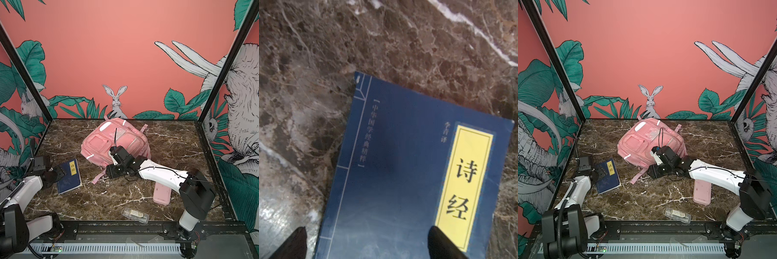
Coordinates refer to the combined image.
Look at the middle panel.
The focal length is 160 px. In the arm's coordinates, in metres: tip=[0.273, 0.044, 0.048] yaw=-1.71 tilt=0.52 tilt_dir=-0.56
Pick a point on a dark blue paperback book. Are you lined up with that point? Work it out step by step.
Dark blue paperback book: pixel (410, 177)
Going straight down, the gripper lands at: (355, 214)
Error right in the image ~ 0.042 m
Error up in the image ~ 0.024 m
Image right, in the arm's axes = (cos(yaw), sin(yaw)) = (cos(-1.71), sin(-1.71)) = (-0.139, -0.990)
Image up, in the arm's axes = (-sin(yaw), cos(yaw)) = (0.990, -0.139)
Move = error right * image right + error up * image up = 0.042 * (-0.139, -0.990) + 0.024 * (0.990, -0.139) = (0.018, -0.045) m
Target = tip + move = (0.273, 0.044) + (0.018, -0.045) = (0.291, -0.001) m
Distance to move = sqrt(0.018**2 + (-0.045)**2) = 0.048 m
Lined up (within 0.02 m)? 0.048 >= 0.02, so no
